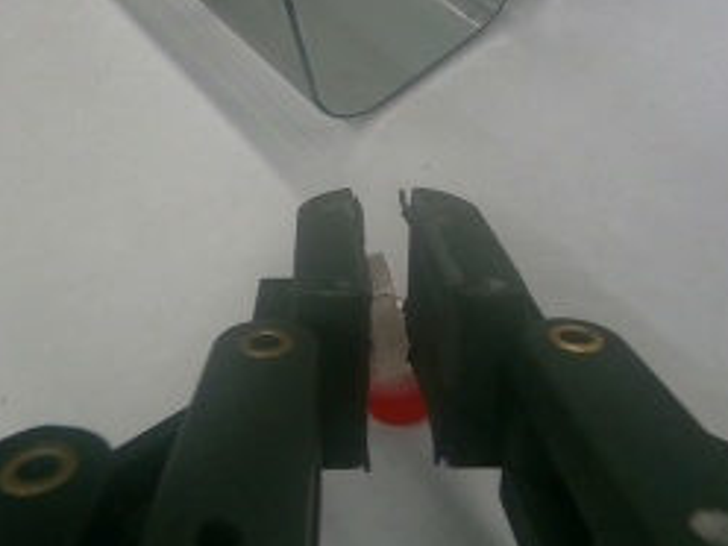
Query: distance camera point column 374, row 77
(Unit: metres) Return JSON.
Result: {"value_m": 0.140}
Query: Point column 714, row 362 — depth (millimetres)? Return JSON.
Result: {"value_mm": 117}
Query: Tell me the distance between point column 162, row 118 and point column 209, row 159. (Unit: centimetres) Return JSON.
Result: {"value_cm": 2.0}
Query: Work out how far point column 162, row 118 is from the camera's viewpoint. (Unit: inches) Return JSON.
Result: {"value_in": 6.2}
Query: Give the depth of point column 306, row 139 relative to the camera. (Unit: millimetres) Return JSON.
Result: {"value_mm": 149}
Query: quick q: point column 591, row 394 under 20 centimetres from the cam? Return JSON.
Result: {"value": true}
